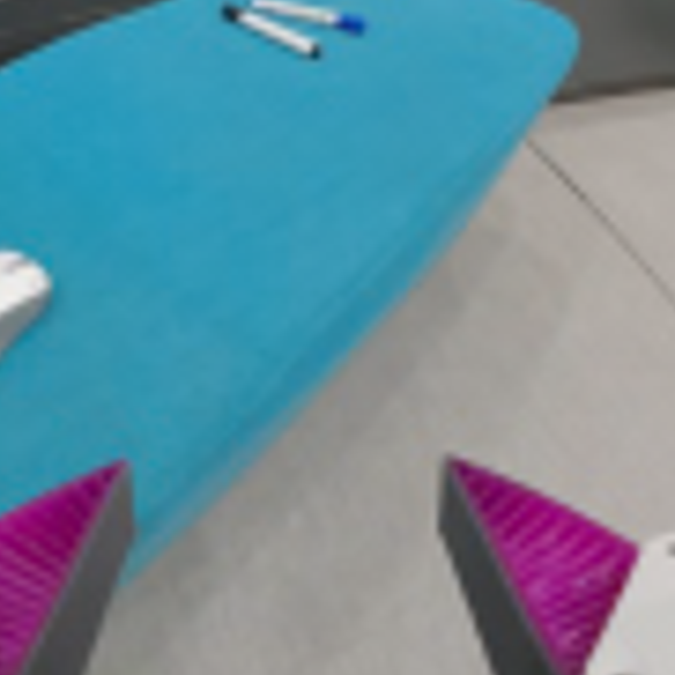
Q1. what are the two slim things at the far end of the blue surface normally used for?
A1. writing or drawing

Q2. Where along the depth axis is the table at 352,144, counting from the camera? (Unit: cm)
A2. 54.1 cm

Q3. If you stretched a string from the spot at 48,344 straight to the table at 352,144, how long would it be? (Unit: cm)
A3. 30.7 cm

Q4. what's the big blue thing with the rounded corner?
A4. It's a table with a blue top.

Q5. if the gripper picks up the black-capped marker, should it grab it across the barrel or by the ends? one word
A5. across

Q6. Please tell me the depth of the pen at 278,33 as seen from the camera. (Unit: cm)
A6. 64.6 cm

